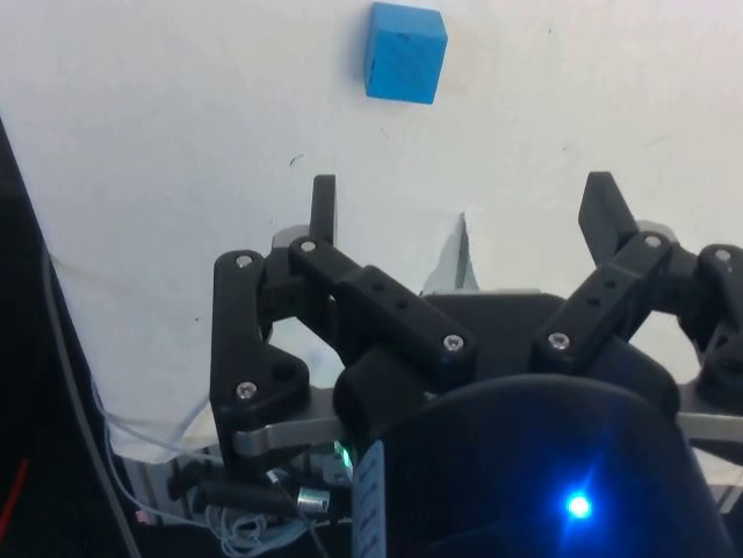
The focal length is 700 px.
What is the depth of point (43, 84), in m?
0.546
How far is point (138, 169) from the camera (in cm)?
59.6
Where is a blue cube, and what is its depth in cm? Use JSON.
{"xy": [406, 47], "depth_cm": 48.1}
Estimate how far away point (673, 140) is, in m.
0.593
